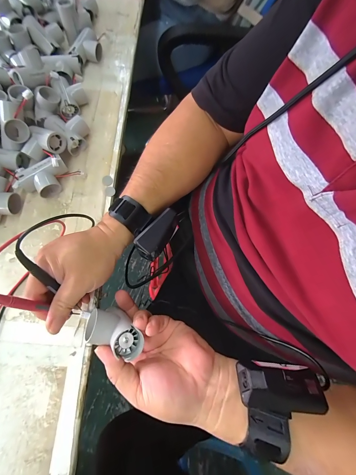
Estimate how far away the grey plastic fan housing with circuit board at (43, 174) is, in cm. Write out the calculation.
Edges: (14, 189), (65, 164)
Physical span ≈ 9.2 cm
Span in the image = √((65 - 14)² + (189 - 164)²) = 57 px
Focal length ≈ 210 px
Distance from the camera = focal length · physical span / span in the image = 210 · 9.2 / 57 = 33.9 cm
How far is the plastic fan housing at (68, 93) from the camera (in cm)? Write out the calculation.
Edges: (51, 71), (67, 120)
Physical span ≈ 9.6 cm
Span in the image = √((67 - 51)² + (120 - 71)²) = 52 px
Distance from the camera = focal length · physical span / span in the image = 210 · 9.6 / 52 = 38.8 cm
